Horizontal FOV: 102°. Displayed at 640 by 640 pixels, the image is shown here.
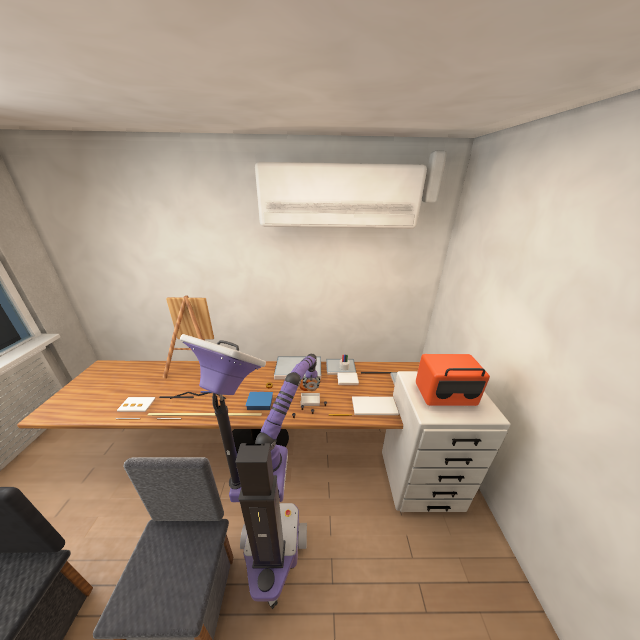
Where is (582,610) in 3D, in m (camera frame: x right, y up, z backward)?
(1.387, -1.535, -1.364)

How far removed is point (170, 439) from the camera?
261.5 centimetres

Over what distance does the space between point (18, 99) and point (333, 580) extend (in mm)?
3430

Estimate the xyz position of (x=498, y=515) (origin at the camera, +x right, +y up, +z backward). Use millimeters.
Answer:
(1378, -1509, -1993)

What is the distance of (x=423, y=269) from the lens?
2902mm

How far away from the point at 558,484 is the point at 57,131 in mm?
4615

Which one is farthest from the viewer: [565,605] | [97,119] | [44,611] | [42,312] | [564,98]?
[42,312]

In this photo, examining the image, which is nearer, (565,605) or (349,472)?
(565,605)

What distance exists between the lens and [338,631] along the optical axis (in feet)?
4.940

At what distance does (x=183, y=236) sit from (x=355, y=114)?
2.024m

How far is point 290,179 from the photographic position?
86.81 inches

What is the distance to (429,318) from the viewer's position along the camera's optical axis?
3192mm

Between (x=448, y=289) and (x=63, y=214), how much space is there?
4.034 m

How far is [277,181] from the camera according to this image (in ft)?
7.254

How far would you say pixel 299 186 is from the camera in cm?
223.0

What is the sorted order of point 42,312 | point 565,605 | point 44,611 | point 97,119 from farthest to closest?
point 42,312 > point 97,119 > point 565,605 > point 44,611

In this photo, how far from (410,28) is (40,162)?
3357 mm

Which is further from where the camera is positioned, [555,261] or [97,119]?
[97,119]

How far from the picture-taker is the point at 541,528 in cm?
161.5

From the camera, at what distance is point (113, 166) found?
7.917 ft

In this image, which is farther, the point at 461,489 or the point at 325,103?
the point at 461,489

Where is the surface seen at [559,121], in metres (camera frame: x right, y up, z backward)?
(1.406, 1.165, -1.516)

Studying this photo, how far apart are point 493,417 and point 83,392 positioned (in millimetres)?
3115
